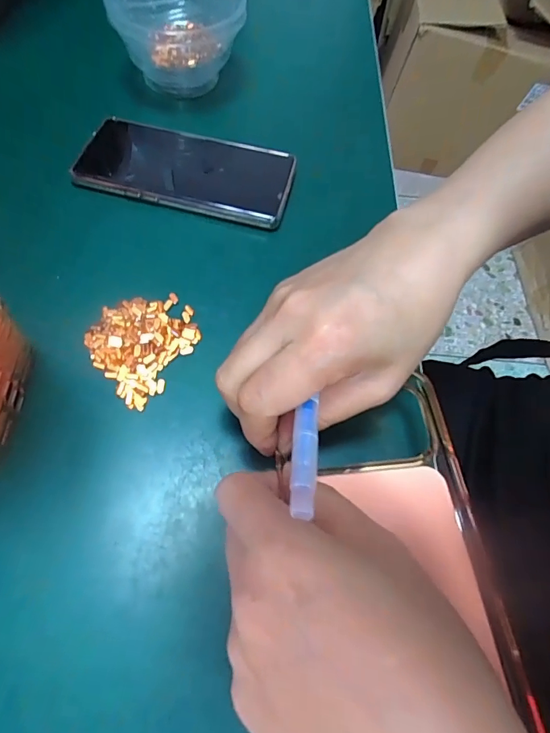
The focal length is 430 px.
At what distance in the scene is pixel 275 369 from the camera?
0.596 feet

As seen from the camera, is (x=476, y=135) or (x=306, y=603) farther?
(x=476, y=135)

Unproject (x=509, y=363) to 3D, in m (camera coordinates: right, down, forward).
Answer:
(0.653, -0.015, 1.278)

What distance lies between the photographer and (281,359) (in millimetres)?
182

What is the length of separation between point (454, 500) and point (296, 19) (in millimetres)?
545

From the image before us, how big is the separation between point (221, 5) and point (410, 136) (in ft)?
4.284

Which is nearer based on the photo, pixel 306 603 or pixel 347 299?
pixel 306 603

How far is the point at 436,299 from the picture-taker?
19.7 cm

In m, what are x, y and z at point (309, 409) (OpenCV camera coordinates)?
(0.014, 0.018, 0.186)

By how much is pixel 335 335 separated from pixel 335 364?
0.038 feet

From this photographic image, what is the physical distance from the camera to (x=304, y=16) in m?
0.484

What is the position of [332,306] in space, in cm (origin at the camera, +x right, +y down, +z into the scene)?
(2.3, -2.5, 17.7)

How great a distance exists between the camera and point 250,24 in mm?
469

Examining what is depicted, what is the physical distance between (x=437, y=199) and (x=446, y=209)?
1.1cm

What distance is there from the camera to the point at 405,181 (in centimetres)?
155.3

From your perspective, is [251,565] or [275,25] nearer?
[251,565]

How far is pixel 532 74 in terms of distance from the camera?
1.324 m

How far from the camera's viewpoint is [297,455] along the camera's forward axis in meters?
0.170

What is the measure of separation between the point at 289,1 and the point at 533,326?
115.2 cm

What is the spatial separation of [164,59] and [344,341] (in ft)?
1.054

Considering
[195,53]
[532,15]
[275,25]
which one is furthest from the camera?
[532,15]

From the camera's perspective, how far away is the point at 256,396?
0.184 m

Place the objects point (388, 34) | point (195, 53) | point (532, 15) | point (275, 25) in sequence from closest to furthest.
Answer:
point (195, 53), point (275, 25), point (532, 15), point (388, 34)
